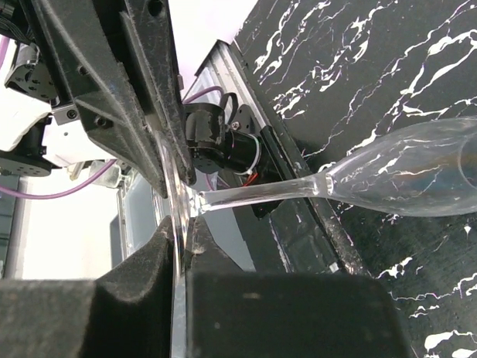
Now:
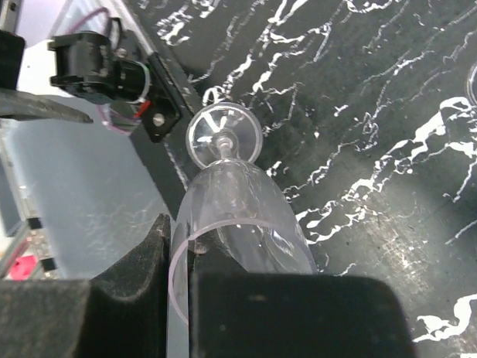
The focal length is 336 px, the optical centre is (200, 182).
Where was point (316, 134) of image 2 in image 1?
[467, 229]
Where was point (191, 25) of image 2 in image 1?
[308, 99]
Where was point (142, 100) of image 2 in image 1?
[250, 172]
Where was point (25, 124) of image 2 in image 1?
[141, 185]
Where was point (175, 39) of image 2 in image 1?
[291, 112]
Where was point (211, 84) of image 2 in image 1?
[326, 160]
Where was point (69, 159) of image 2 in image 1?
hidden
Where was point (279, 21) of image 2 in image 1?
[414, 92]
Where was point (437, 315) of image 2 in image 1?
out of view
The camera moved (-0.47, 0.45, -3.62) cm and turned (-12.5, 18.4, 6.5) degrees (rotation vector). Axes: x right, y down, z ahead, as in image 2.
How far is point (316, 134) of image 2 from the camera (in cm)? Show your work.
Match in image 1: (467, 229)
Lens distortion: small
With the camera's turn undone = (467, 229) rotated by (12.5, -18.4, -6.5) degrees = (322, 133)
Disparity in x = 322 - 316 = 6 px, too small to triangulate
Depth: about 36.9 cm
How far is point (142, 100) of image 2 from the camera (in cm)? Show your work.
Match in image 1: (250, 172)
Lens distortion: small
With the camera's turn undone = (250, 172) rotated by (12.5, -18.4, -6.5) degrees = (135, 97)
Disparity in x = 135 - 142 = -7 px, too small to triangulate
Depth: about 52.4 cm
